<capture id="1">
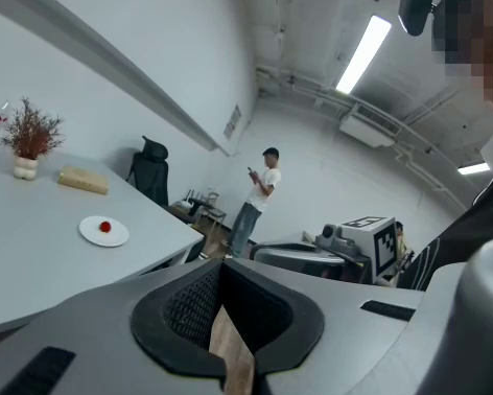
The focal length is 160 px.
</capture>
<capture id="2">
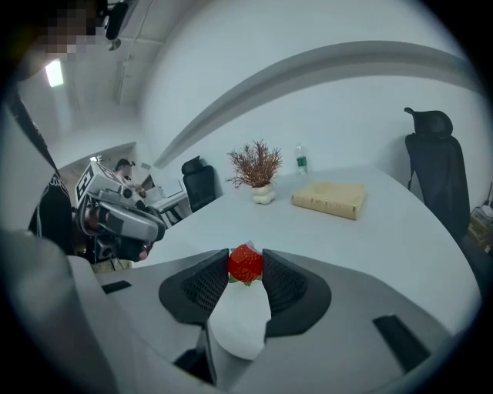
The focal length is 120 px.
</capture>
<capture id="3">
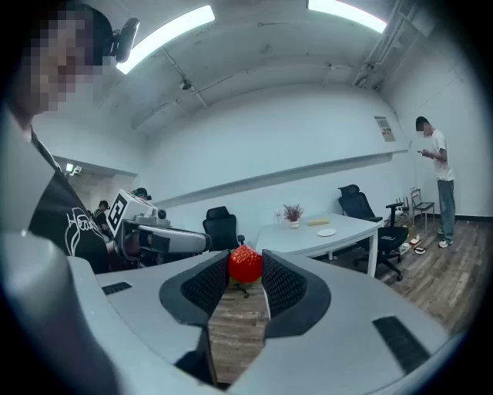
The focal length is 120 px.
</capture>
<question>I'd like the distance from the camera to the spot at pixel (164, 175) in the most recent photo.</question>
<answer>197 cm or so.</answer>
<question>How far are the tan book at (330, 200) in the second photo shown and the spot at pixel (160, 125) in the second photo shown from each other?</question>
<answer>approx 211 cm</answer>
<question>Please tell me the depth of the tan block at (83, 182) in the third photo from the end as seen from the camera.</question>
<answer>Somewhere near 45 cm.</answer>
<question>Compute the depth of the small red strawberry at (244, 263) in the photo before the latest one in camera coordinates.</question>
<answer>Its depth is about 9 cm.</answer>
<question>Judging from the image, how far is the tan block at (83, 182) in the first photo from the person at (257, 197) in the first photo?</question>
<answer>That's roughly 201 cm.</answer>
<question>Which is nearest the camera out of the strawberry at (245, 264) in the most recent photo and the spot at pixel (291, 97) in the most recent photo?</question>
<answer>The strawberry at (245, 264) in the most recent photo is in front.</answer>
